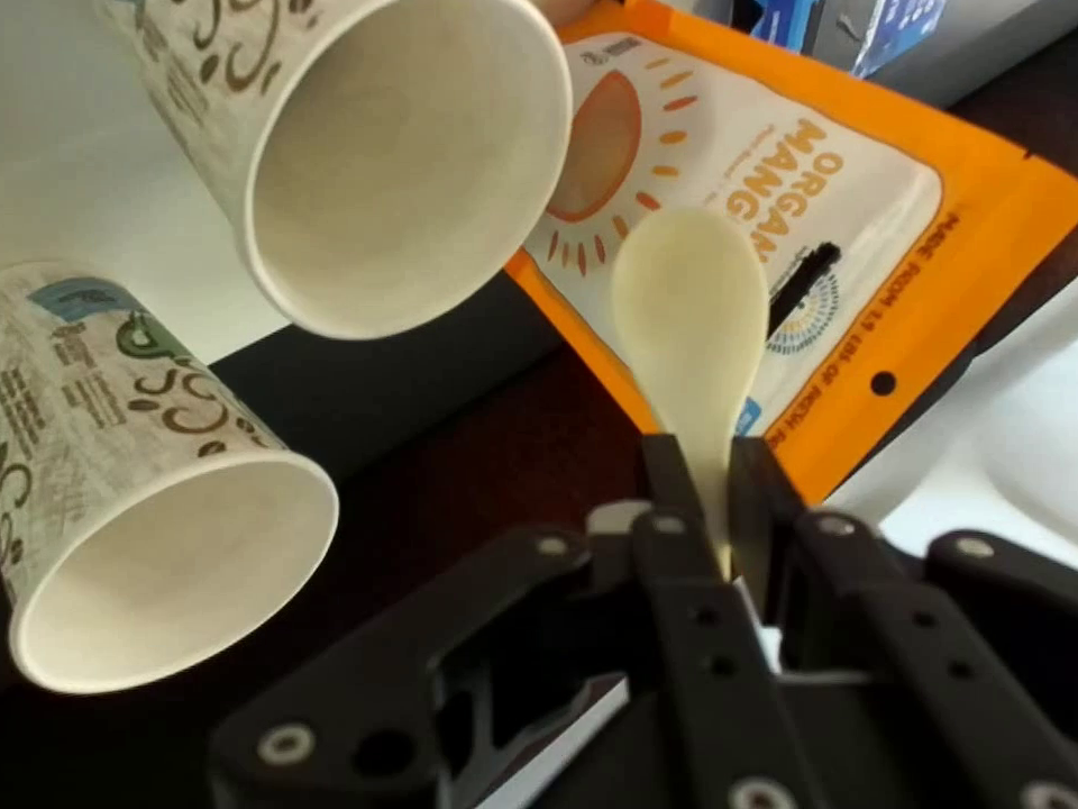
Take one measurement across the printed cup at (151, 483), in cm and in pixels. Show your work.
True span ≈ 12.4 cm
Edges: (101, 279), (196, 662)
Span in pixels = sqrt((196 - 101)^2 + (662 - 279)^2) = 395 px
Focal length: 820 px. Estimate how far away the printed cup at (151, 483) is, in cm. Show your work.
Depth = focal length * true span / span in pixels = 820 * 12.4 / 395 = 25.7 cm
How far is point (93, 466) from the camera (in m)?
0.203
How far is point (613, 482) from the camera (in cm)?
83.5
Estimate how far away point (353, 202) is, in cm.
23.6
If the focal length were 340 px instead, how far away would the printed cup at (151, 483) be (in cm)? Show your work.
Depth = focal length * true span / span in pixels = 340 * 12.4 / 395 = 10.7 cm
